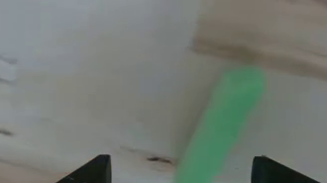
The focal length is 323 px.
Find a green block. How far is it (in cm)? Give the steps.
Position in the image: (220, 130)
Endpoints: (198, 123), (234, 143)
Apparent size = √((234 - 198)² + (143 - 123)²) = 41 px
Actual size ≈ 1.8 cm
Distance from the camera = focal length · actual size / apparent size = 323 · 1.8 / 41 = 14.2 cm
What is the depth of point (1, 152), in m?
0.160
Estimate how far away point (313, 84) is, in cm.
12.4
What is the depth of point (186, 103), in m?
0.135
